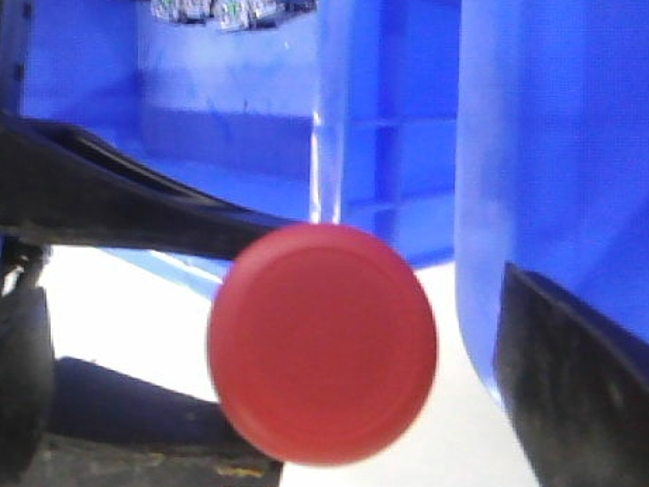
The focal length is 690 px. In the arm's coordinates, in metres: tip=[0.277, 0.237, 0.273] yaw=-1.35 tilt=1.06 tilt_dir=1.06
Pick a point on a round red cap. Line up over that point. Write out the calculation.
Round red cap: at (321, 346)
Spot straight below the gripper: (274, 331)
Gap right in the picture ≈ 0.013 m
Gap up in the picture ≈ -0.003 m
Picture right, in the arm's axes = (cos(yaw), sin(yaw)) = (cos(-1.35), sin(-1.35)) = (0.219, -0.976)
Picture up, in the arm's axes = (-sin(yaw), cos(yaw)) = (0.976, 0.219)
Move = gap right × picture right + gap up × picture up = 0.013 × (0.219, -0.976) + (-0.003) × (0.976, 0.219) = (0.000, -0.013) m
Target = tip + move = (0.277, 0.237) + (0.000, -0.013) = (0.277, 0.224) m
Distance to move = √(0.000² + (-0.013)²) = 0.013 m
Lined up to begin with (within 0.02 m)? 0.013 < 0.02, so yes
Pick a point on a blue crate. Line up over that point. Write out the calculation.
Blue crate: at (377, 33)
Spot straight below the gripper: (274, 331)
Gap right in the picture ≈ -0.031 m (as if seen from straight overhead; perspective puts the point's pixel right of the landing spot)
Gap up in the picture ≈ 0.082 m
Picture right, in the arm's axes = (cos(yaw), sin(yaw)) = (cos(-1.35), sin(-1.35)) = (0.219, -0.976)
Picture up, in the arm's axes = (-sin(yaw), cos(yaw)) = (0.976, 0.219)
Move = gap right × picture right + gap up × picture up = -0.031 × (0.219, -0.976) + 0.082 × (0.976, 0.219) = (0.073, 0.048) m
Target = tip + move = (0.277, 0.237) + (0.073, 0.048) = (0.350, 0.285) m
Distance to move = √(0.073² + 0.048²) = 0.087 m
Lined up to begin with (within 0.02 m)? 0.087 ≥ 0.02, so no
